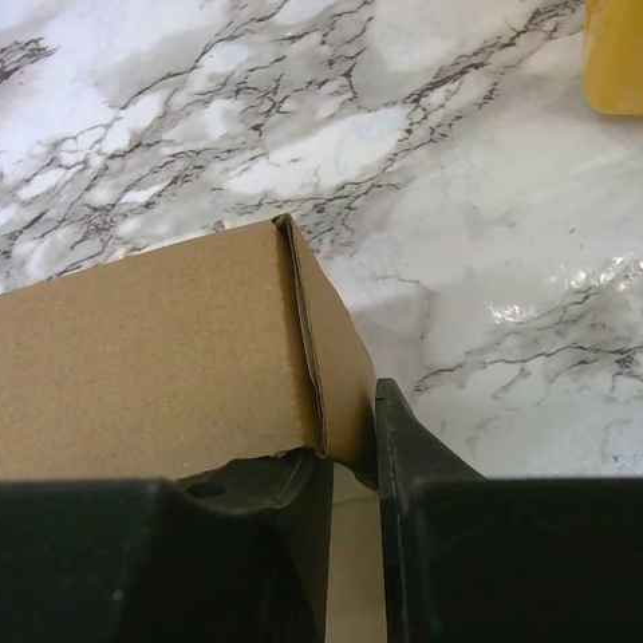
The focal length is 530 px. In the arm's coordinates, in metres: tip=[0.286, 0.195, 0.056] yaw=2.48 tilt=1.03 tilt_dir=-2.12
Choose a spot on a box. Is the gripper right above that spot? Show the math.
Box: pixel (122, 363)
Where the gripper would land: (358, 393)
Error right in the image ≈ -0.041 m
Error up in the image ≈ 0.006 m
Image right, in the arm's axes = (cos(yaw), sin(yaw)) = (cos(2.48), sin(2.48)) = (-0.789, 0.614)
Image up, in the arm's axes = (-sin(yaw), cos(yaw)) = (-0.614, -0.789)
Move = error right × image right + error up × image up = -0.041 × (-0.789, 0.614) + 0.006 × (-0.614, -0.789) = (0.029, -0.030) m
Target = tip + move = (0.286, 0.195) + (0.029, -0.030) = (0.315, 0.165) m
Distance to move = √(0.029² + (-0.030)²) = 0.042 m
Lined up (within 0.02 m)? 0.042 ≥ 0.02, so no
